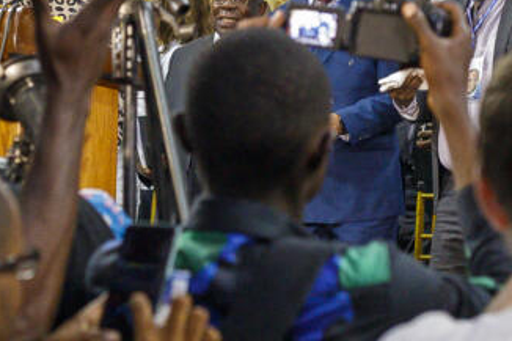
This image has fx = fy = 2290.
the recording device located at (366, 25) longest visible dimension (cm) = 24
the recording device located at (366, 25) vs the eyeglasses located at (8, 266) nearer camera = eyeglasses
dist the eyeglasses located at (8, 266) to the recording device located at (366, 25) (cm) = 71
